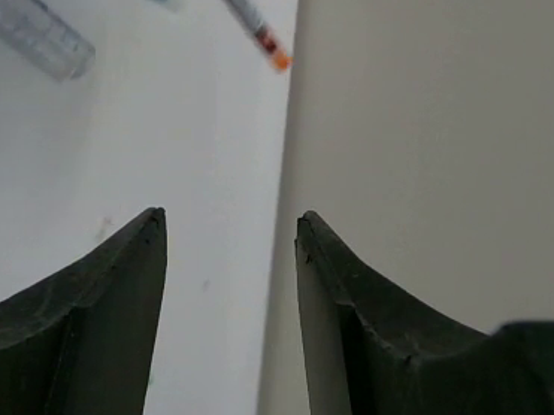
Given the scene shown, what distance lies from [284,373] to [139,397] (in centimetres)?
63.6

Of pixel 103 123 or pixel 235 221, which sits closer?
pixel 103 123

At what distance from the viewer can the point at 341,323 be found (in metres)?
0.081

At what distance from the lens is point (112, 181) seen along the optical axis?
1.645 ft

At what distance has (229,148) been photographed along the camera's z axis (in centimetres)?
67.1

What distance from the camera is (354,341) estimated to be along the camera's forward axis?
0.237 feet

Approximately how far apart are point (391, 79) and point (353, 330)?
2.357 feet

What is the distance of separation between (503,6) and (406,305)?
722mm

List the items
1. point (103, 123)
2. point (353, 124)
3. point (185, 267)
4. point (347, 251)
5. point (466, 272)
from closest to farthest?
point (347, 251), point (103, 123), point (185, 267), point (466, 272), point (353, 124)

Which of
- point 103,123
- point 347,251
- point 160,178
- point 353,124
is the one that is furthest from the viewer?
point 353,124

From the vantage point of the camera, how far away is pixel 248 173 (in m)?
0.712

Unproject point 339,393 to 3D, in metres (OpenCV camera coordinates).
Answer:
(0.008, 0.023, 0.077)

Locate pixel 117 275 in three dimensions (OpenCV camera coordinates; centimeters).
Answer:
(-2.7, 1.1, 9.9)

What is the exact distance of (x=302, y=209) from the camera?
0.775 m

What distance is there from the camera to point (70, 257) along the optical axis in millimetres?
461

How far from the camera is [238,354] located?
692 millimetres

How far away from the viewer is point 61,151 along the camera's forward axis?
0.449 meters

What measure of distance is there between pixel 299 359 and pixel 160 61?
39.4cm

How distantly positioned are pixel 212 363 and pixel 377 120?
1.179 feet

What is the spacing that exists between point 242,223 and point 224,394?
0.191 meters

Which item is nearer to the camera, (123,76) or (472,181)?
(123,76)

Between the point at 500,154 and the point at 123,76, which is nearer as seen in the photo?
the point at 123,76

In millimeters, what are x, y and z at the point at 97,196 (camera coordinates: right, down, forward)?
(-150, -10, 487)
